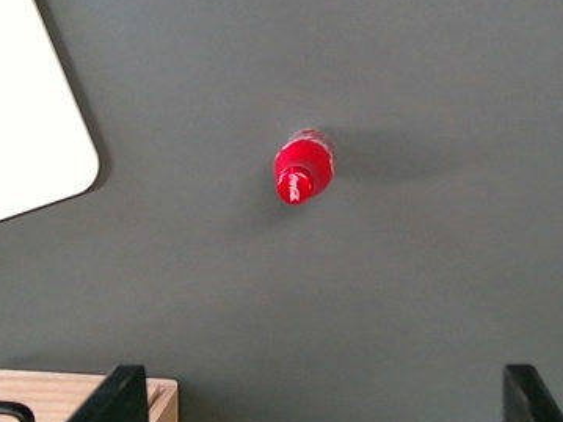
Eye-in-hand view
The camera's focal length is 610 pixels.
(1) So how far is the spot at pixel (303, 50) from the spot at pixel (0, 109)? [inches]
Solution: roughly 12.5 inches
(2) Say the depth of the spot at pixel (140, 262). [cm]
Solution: roughly 67.9 centimetres
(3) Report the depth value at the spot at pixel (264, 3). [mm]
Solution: roughly 599 millimetres
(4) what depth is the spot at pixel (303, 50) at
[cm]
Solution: roughly 60.6 centimetres
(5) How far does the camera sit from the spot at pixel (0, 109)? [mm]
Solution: roughly 653 millimetres
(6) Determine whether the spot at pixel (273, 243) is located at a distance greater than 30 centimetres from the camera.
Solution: yes
